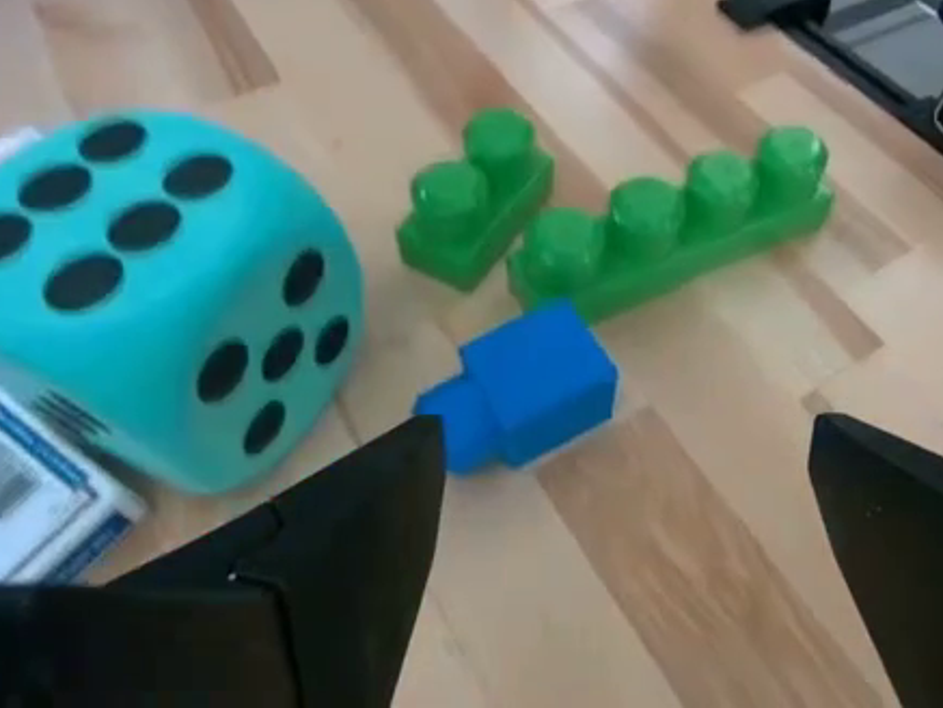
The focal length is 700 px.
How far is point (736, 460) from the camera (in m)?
0.23
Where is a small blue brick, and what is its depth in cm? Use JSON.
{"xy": [525, 389], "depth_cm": 20.2}
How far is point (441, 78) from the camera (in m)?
0.33
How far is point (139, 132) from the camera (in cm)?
18.4
